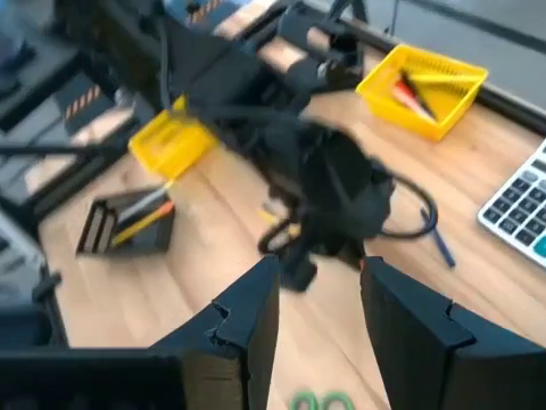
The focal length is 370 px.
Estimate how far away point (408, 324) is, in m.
0.075
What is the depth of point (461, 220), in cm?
47.7
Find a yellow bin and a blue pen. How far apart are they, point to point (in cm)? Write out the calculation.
Yellow bin: pixel (447, 79), depth ≈ 55.0 cm
Blue pen: pixel (449, 261), depth ≈ 45.2 cm
Offset across the image ≈ 26.1 cm
Depth offset = 55.0 − 45.2 = 9.8 cm
Total distance = √(offset across the image² + depth offset²) = √(26.1² + 9.8²) = 27.9 cm
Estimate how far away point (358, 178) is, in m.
0.292
